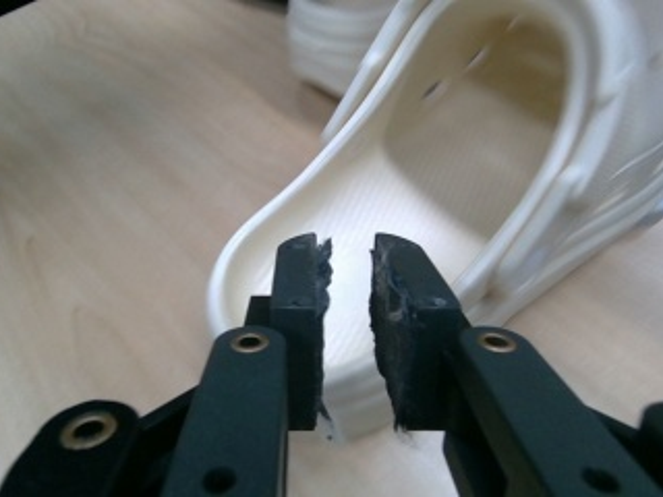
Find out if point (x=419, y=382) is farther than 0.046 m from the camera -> Yes
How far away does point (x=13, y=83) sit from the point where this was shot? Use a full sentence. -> Measured from the camera, point (x=13, y=83) is 0.318 m away.
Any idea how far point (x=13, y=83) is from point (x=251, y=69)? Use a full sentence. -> The distance separating point (x=13, y=83) and point (x=251, y=69) is roughly 0.180 m.
